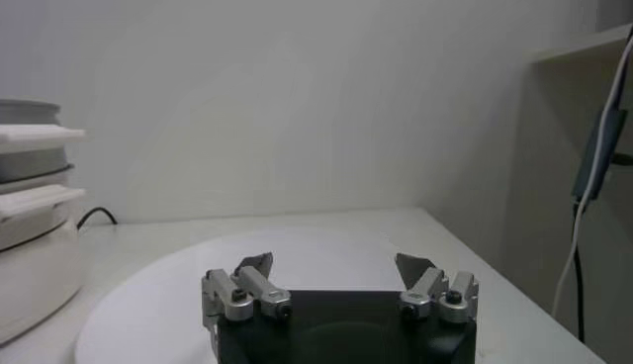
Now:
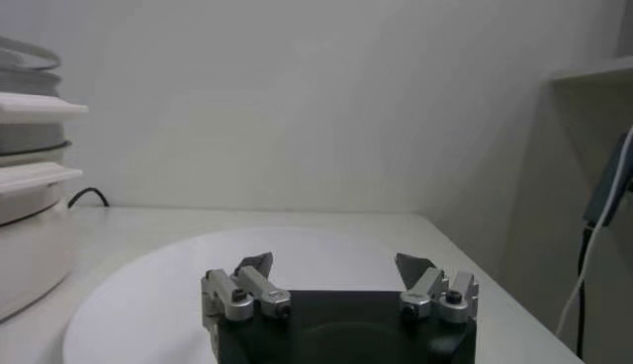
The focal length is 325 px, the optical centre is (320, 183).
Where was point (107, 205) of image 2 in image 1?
[115, 222]
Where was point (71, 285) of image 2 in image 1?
[84, 298]
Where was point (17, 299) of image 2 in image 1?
[35, 312]
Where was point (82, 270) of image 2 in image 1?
[94, 284]
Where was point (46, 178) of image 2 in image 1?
[52, 199]
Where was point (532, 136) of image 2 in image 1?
[521, 119]
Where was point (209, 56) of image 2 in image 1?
[199, 72]
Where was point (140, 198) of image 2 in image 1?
[146, 213]
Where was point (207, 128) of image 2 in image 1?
[203, 140]
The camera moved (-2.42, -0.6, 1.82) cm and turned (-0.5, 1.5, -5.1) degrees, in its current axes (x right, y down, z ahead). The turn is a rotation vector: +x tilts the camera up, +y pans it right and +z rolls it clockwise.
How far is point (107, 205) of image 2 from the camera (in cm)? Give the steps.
Same point in image 1: (115, 222)
Lens distortion: small
Without the rotation = (115, 222) rotated by (0.5, -1.5, 5.1) degrees = (100, 201)
Shift in x = 100 - 107 = -7 px, too small to triangulate
Depth ≈ 63.1 cm
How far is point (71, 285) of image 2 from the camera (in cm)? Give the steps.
Same point in image 1: (84, 298)
Lens distortion: small
Without the rotation = (84, 298) rotated by (0.5, -1.5, 5.1) degrees = (62, 275)
Shift in y = 275 - 285 = -10 px
Pixels from centre = 275 - 183 = 92 px
Depth = (focal length * move down - pixels from centre * move ahead) / shift = (325 * (-0.6) - 92 * 1.82) / (-10) = (-195 - 167.44) / (-10) = -362.44 / (-10) = 36.2 cm
